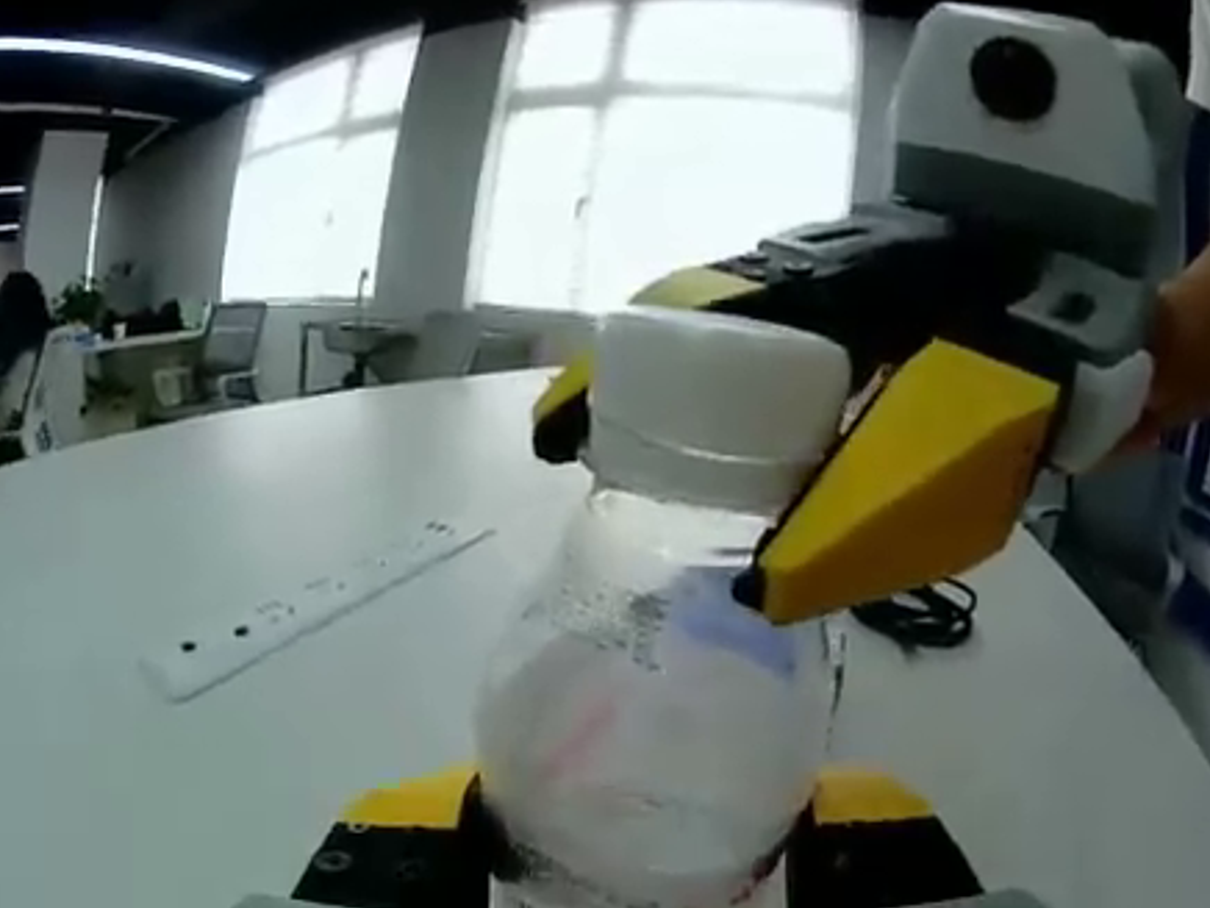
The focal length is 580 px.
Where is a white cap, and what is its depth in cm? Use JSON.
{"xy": [717, 409], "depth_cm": 6.4}
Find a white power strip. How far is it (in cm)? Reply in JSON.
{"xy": [192, 662], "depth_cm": 22.6}
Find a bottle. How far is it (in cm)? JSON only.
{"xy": [650, 723], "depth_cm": 7.2}
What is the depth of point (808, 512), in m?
0.06
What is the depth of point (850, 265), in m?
0.11
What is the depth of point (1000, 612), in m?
0.43
